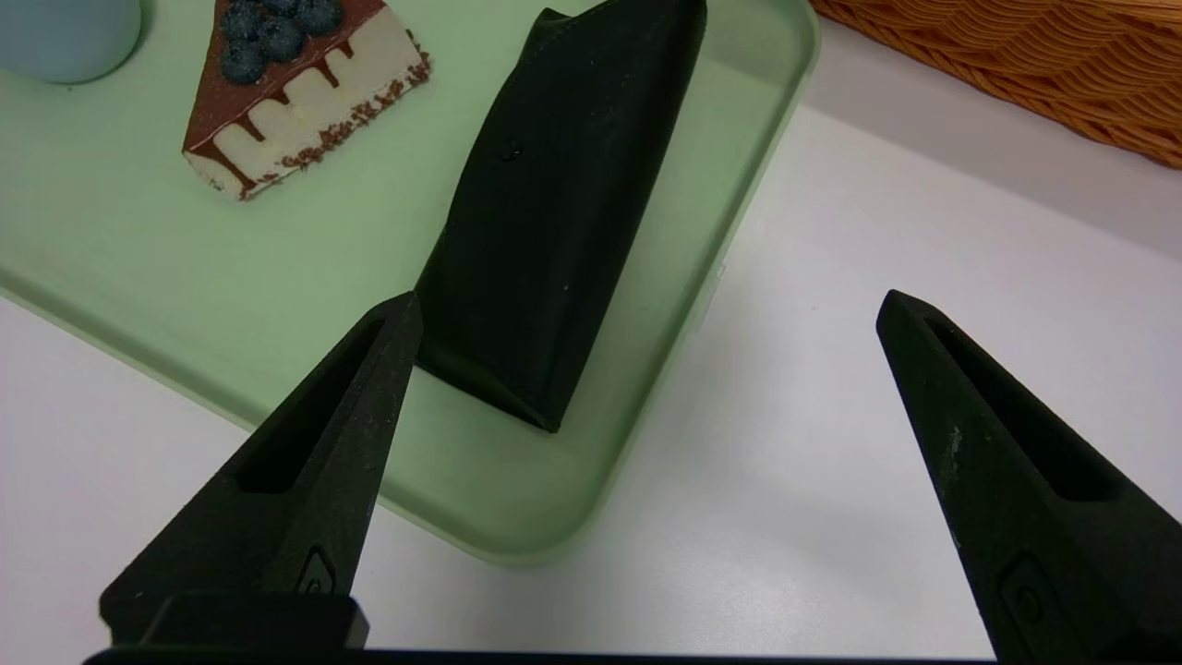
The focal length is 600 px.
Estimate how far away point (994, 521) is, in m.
0.081
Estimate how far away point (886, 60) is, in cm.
26.7
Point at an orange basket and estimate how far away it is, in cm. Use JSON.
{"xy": [1077, 58], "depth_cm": 21.6}
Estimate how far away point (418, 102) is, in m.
0.260
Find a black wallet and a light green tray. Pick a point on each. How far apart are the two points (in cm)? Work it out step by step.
Black wallet: at (527, 259), depth ≈ 20.2 cm
Light green tray: at (215, 287), depth ≈ 24.0 cm
Offset in the image plane ≈ 13.1 cm
Depth offset = 24.0 - 20.2 = 3.8 cm
Straight-line distance = √(offset in the image plane² + depth offset²) = √(13.1² + 3.8²) = 13.6 cm
